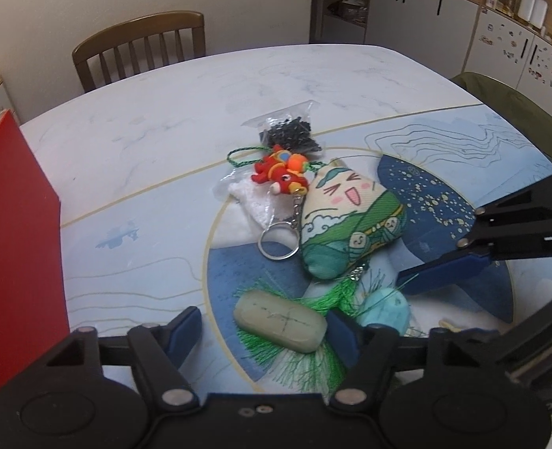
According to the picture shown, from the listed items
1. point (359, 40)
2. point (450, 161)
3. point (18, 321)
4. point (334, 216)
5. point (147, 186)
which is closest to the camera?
point (18, 321)

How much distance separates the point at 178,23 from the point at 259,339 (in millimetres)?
984

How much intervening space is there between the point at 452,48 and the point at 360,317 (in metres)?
2.21

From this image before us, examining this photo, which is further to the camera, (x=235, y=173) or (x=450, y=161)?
(x=450, y=161)

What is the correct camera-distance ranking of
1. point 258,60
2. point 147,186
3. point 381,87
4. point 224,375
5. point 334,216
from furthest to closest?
point 258,60 → point 381,87 → point 147,186 → point 334,216 → point 224,375

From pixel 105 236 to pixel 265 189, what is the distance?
129mm

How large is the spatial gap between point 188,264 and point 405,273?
0.14m

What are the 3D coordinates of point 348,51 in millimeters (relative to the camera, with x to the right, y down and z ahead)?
(142, -335, 488)

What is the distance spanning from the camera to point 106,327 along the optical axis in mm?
156

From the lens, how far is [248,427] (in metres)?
0.05

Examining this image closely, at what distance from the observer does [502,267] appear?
7.56 inches

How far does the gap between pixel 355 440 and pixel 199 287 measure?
0.15 metres

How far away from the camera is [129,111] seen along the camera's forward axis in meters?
0.32

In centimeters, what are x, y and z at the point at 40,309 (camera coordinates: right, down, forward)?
(-13.6, 4.7, 12.5)

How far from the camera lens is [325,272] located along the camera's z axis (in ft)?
0.57

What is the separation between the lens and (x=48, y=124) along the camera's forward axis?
1.062 feet

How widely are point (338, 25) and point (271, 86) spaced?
106.42 inches

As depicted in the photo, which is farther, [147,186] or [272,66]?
[272,66]

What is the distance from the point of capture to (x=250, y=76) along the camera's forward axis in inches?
14.93

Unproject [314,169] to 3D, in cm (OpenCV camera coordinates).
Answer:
(2.6, -3.7, 19.6)

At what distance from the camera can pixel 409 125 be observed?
1.039ft

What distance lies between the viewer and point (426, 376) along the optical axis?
0.203 ft

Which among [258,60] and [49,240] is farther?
[258,60]
